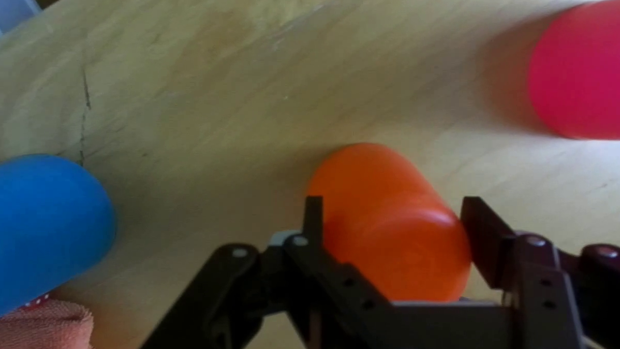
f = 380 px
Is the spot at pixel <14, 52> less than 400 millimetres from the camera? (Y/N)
Y.
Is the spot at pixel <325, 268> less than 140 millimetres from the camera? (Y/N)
Y.
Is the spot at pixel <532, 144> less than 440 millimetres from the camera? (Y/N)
Y.
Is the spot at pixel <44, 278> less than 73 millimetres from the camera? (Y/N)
N.
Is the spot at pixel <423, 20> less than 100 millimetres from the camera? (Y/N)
N.
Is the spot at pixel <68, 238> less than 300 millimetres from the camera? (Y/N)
Y.
